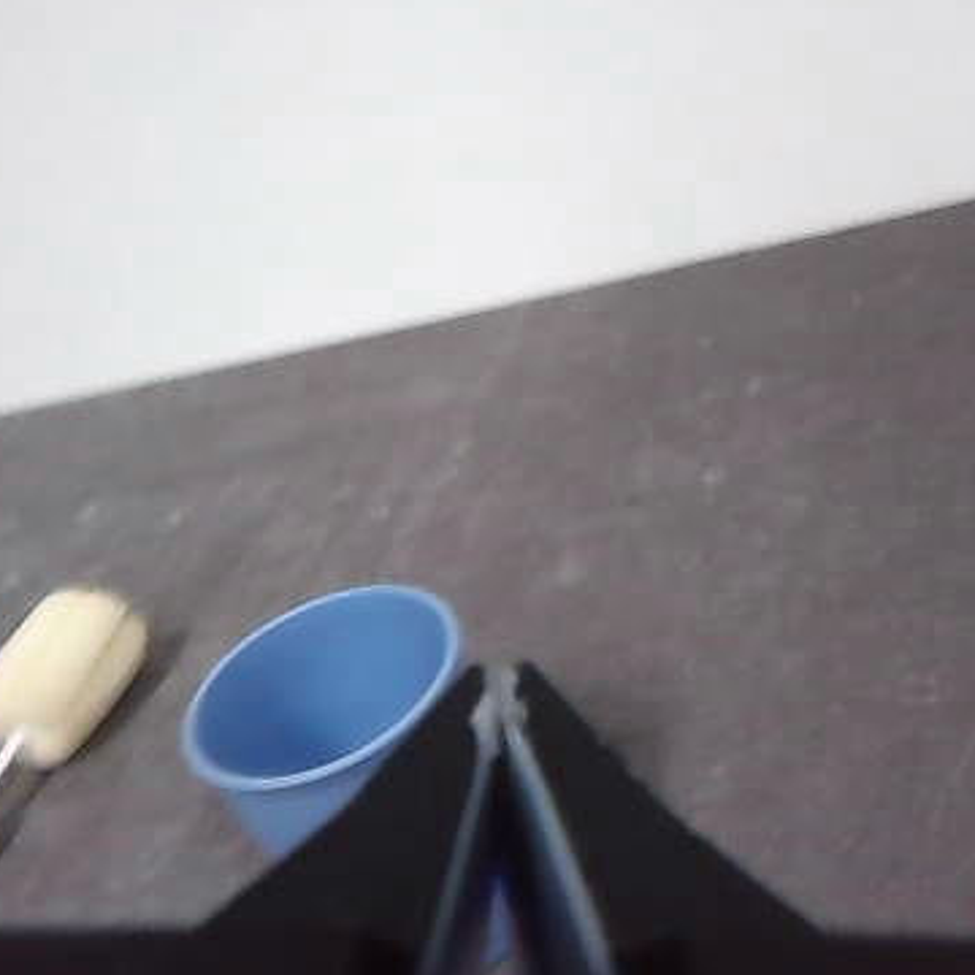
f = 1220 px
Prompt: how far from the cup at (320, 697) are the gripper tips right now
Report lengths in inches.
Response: 10.4

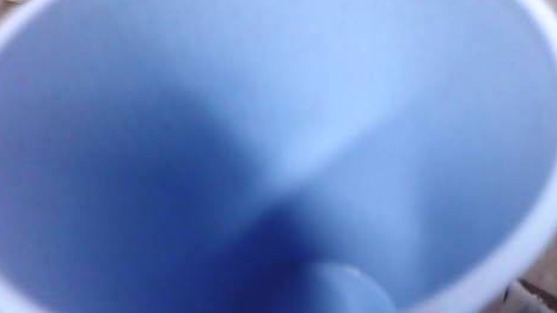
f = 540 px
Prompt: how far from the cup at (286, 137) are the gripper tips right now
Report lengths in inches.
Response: 1.5

